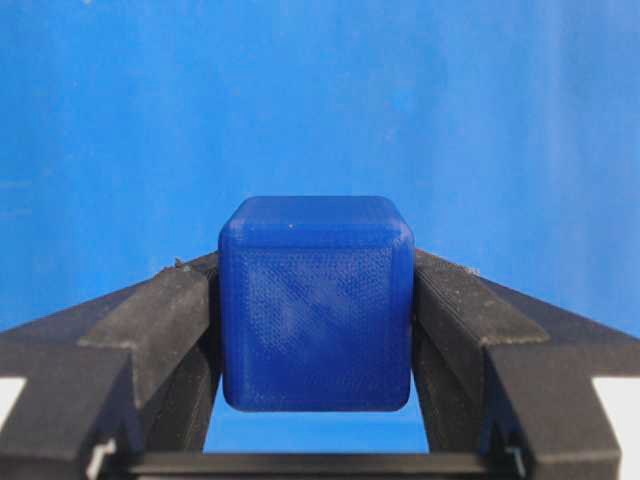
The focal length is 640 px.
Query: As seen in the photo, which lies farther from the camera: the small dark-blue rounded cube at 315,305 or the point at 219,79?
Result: That would be the point at 219,79.
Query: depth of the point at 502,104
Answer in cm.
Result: Somewhere near 34.2 centimetres.
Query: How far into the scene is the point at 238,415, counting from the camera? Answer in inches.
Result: Somewhere near 14.9 inches.
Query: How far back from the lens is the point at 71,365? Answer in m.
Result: It's 0.092 metres away.
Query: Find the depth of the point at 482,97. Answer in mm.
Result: 342 millimetres from the camera.
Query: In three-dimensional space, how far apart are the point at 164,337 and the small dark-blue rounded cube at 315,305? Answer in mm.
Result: Approximately 33 millimetres.
